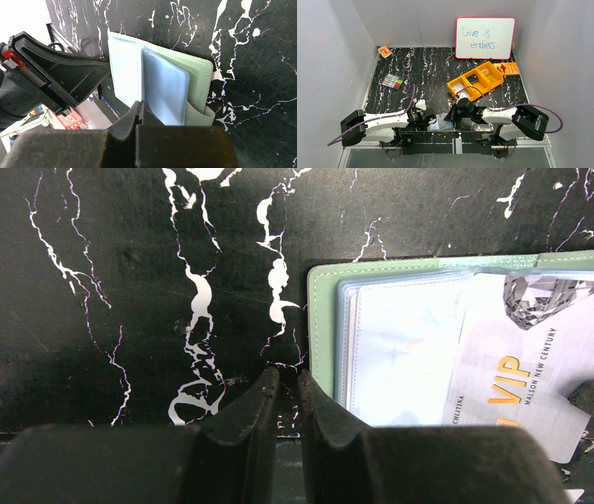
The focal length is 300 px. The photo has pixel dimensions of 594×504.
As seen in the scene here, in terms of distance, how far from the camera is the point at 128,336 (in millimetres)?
134

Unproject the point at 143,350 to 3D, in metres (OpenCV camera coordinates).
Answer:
(-0.068, 0.005, 0.138)

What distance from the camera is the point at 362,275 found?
0.426 ft

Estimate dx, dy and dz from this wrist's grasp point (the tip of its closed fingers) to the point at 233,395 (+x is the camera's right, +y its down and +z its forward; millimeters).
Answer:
(-27, 11, 4)

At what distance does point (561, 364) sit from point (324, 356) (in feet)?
0.323

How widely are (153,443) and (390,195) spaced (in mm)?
122

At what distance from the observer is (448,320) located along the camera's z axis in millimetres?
133

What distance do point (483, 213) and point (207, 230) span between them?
11.4 cm

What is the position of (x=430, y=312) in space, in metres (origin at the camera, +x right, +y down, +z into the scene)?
(0.060, -0.011, 0.131)

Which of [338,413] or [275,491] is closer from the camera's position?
[338,413]

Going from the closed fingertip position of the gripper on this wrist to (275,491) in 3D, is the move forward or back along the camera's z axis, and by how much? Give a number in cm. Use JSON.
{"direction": "forward", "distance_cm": 4.2}

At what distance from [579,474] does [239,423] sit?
0.266m

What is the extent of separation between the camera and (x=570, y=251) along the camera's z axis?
0.135 metres

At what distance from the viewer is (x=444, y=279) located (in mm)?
128

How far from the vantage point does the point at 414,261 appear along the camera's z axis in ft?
0.425

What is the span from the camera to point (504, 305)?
0.420 ft

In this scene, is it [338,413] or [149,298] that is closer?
[338,413]

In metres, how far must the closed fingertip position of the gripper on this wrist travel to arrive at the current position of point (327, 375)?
0.020

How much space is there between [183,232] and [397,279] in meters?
0.089

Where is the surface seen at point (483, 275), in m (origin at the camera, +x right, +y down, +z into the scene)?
(0.082, -0.027, 0.128)

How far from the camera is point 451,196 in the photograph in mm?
121

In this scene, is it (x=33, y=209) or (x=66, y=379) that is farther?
(x=66, y=379)

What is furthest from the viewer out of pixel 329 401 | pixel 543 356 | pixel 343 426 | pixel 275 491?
pixel 275 491

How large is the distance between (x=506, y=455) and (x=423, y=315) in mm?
108

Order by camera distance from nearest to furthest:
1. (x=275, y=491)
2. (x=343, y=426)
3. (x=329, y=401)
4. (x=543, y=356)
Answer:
(x=343, y=426) < (x=329, y=401) < (x=543, y=356) < (x=275, y=491)

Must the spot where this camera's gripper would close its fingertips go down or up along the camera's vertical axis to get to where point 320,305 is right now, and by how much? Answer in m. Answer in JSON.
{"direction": "up", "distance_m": 0.032}

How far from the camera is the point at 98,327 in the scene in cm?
13.1
